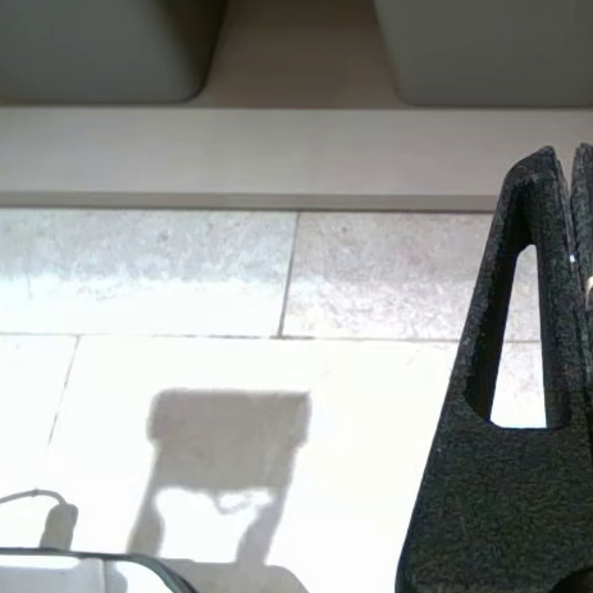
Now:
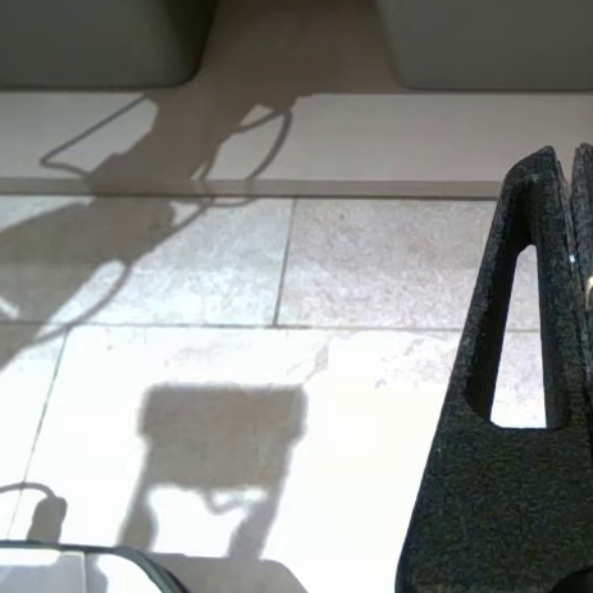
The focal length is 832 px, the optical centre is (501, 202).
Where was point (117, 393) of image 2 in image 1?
[126, 400]
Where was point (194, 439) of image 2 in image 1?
[201, 448]
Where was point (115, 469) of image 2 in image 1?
[124, 474]
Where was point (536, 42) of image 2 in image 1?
[534, 60]
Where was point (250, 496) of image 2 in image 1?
[256, 500]
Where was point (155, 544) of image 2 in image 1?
[162, 548]
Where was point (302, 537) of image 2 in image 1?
[309, 543]
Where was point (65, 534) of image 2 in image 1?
[77, 539]
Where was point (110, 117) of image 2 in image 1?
[120, 131]
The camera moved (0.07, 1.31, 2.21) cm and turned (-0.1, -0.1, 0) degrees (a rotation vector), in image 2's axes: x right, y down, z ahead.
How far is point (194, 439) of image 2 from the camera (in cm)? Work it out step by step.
Same point in image 1: (201, 448)
Lens distortion: small
Corrected for the turn = (201, 448) rotated by (0.1, 0.1, 0) degrees = (203, 446)
Disparity in x = 203 - 194 = 9 px, too small to triangulate
Estimated depth ≈ 75.5 cm
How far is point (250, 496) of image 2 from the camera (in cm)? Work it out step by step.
Same point in image 1: (256, 500)
Lens distortion: small
Corrected for the turn = (256, 500) rotated by (0.1, 0.1, 0) degrees = (258, 498)
Disparity in x = 258 - 250 = 8 px, too small to triangulate
Estimated depth ≈ 73.0 cm
